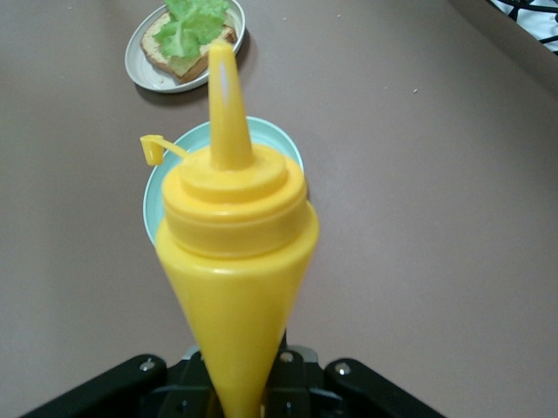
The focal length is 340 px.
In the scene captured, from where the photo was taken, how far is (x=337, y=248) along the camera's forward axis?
358mm

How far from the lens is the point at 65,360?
38.3cm

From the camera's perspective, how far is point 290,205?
7.8 cm

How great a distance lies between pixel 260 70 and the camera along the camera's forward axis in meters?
0.485

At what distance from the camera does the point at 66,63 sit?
23.81 inches

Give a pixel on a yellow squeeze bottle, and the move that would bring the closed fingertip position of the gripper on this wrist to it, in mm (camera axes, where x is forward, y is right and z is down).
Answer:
[233,261], offset (-86, 0, -48)

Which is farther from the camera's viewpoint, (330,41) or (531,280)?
(330,41)

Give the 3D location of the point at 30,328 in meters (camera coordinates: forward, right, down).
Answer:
(0.410, -0.308, 0.146)

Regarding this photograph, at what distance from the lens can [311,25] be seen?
1.624 feet

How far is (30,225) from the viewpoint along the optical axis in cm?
47.6

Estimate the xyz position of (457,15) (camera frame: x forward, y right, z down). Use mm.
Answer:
(440, 232, -258)

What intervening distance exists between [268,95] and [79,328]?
37.7 cm

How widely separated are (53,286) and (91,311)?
72mm

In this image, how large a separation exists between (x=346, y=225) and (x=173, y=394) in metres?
0.293

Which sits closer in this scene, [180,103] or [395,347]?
[395,347]

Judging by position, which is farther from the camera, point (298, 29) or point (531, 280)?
point (298, 29)

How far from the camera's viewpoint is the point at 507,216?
1.080ft

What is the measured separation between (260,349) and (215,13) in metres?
0.528
